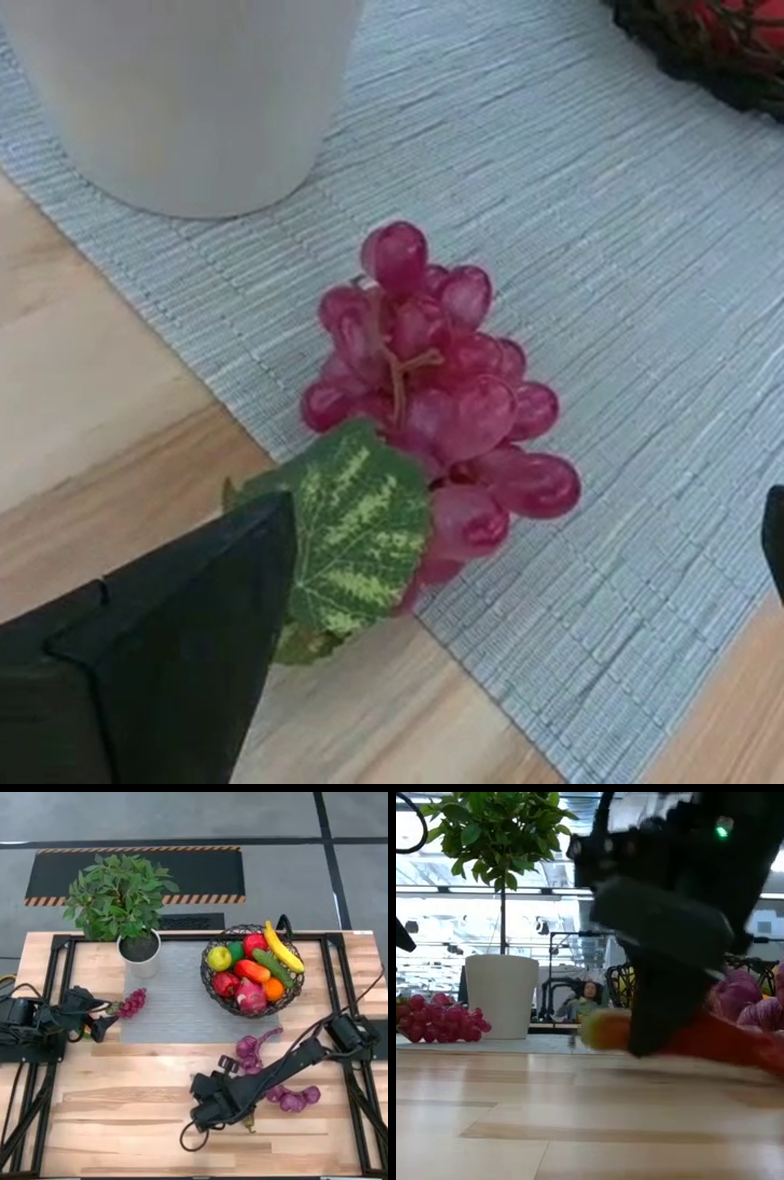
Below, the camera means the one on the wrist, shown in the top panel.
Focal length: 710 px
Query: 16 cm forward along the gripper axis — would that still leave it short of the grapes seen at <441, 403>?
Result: No.
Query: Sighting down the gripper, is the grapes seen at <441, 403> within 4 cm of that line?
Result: Yes.
